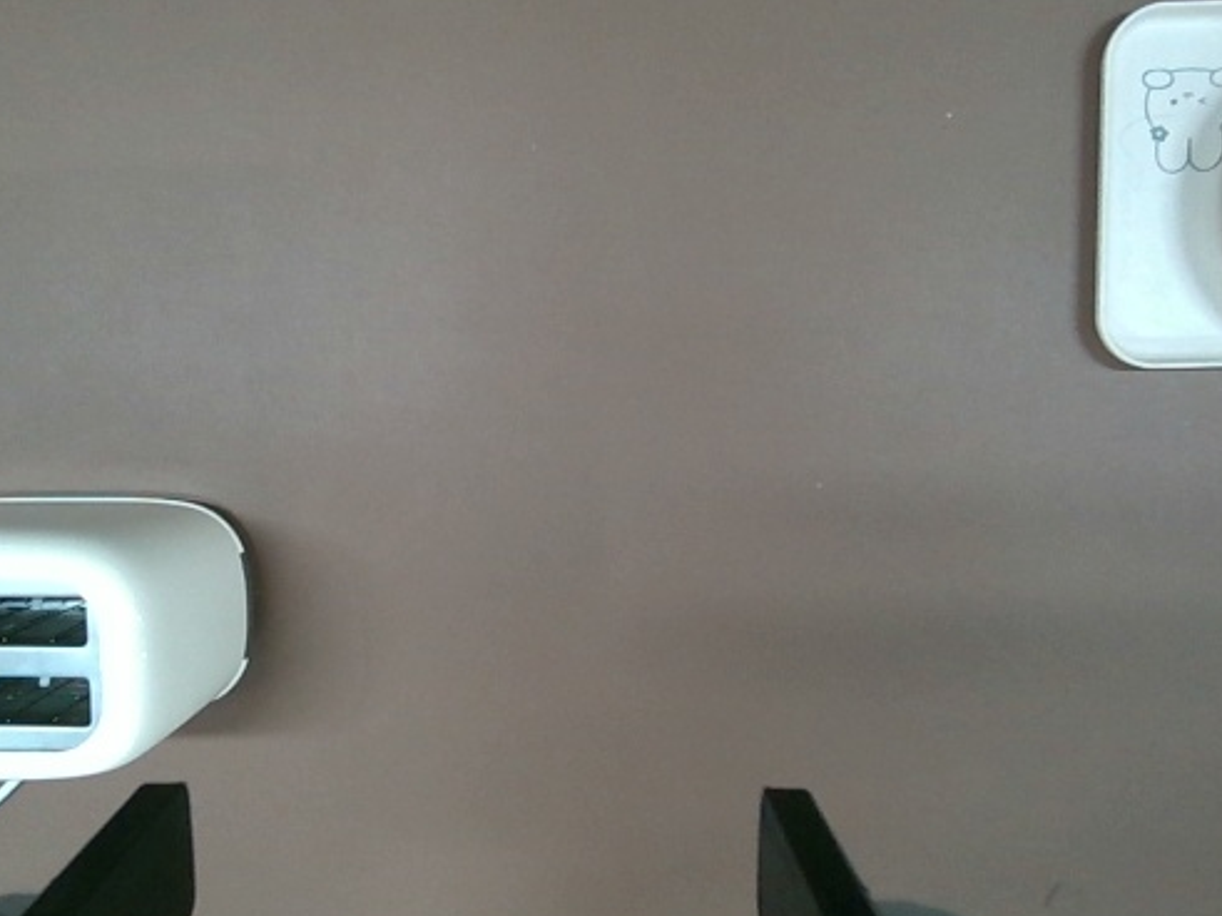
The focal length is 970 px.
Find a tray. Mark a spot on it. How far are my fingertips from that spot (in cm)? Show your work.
Where the fingertips would meet: at (474, 846), depth ≈ 16.4 cm
Tray: at (1188, 65), depth ≈ 58.9 cm
Ahead = object depth − fingertip depth = 58.9 − 16.4 = 42.5 cm
Right of the fingertips ≈ 41.3 cm
Down from the fingertips ≈ -31.8 cm
Total distance = √(ahead² + right² + down²) = √(42.5² + 41.3² + (-31.8)²) = 67.3 cm
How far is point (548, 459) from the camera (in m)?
0.625
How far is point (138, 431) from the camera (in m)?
0.632
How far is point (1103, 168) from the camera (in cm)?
59.6
